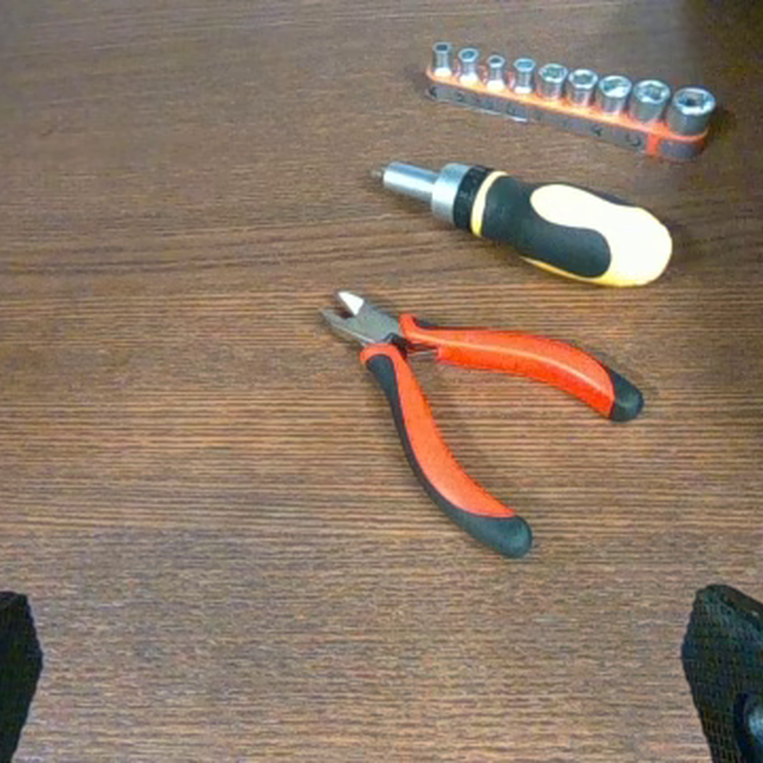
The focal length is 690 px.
Q: Relative to the fingertips, is the pliers or the screwdriver nearer? Tell me briefly.
A: The closer one is the pliers.
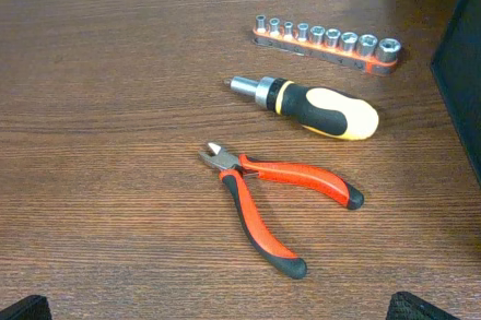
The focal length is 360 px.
Q: Relative to the fingertips, is the pliers or the screwdriver nearer? Tell me briefly.
A: The closer one is the pliers.
